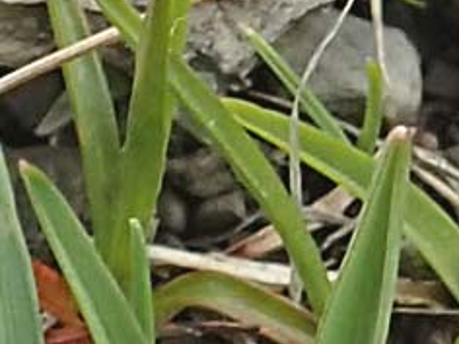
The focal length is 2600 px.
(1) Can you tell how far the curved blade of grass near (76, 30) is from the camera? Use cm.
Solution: Roughly 23.9 centimetres from the viewpoint.
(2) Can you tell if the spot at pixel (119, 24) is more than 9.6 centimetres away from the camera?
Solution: yes
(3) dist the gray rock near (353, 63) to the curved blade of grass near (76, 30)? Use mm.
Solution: roughly 37 millimetres
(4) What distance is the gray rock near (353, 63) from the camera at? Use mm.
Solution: About 265 millimetres.
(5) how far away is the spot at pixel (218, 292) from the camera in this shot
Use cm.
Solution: The depth is 24.2 centimetres.
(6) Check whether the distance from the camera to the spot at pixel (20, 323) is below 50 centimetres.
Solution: yes
